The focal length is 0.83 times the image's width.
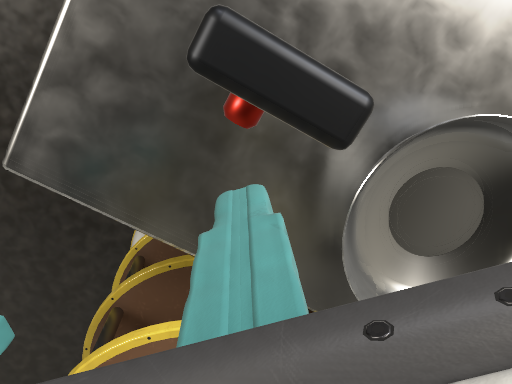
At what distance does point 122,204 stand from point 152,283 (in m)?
0.33

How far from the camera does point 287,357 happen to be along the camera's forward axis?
0.07m

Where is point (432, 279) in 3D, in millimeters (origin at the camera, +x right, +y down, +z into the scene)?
(270, 134, 654)

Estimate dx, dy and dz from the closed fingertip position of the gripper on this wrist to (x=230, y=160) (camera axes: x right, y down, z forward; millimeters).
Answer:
(-32, -53, 410)

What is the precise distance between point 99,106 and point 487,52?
0.52 metres

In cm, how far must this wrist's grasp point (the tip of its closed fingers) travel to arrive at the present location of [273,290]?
8.5

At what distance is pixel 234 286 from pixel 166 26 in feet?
1.62

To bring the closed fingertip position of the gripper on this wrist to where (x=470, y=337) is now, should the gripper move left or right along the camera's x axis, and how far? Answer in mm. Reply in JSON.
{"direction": "right", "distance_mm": 34}

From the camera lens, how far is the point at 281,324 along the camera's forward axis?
0.07m

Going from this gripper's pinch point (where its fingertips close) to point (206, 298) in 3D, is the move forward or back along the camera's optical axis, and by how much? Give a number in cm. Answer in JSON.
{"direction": "back", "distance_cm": 7.8}

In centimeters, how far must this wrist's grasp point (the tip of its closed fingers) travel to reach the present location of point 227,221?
3.7

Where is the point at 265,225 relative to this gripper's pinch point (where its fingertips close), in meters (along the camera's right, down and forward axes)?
(0.007, 0.002, -0.047)

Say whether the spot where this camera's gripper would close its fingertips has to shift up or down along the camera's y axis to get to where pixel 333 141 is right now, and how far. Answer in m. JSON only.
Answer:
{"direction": "up", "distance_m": 0.047}

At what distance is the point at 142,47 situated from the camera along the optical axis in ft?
1.77

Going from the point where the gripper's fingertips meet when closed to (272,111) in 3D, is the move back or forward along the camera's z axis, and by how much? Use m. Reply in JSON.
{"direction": "forward", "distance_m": 0.124}

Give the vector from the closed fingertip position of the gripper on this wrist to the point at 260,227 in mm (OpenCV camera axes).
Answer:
(5, 2, -48)

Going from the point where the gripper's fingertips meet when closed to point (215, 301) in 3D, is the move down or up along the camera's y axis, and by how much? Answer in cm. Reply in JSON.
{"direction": "down", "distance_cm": 1.8}

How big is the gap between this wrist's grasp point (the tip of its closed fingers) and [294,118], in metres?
0.14

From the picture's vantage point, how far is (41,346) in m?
1.74

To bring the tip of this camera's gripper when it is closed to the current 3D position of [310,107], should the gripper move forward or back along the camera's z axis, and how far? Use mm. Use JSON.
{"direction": "forward", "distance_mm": 121}
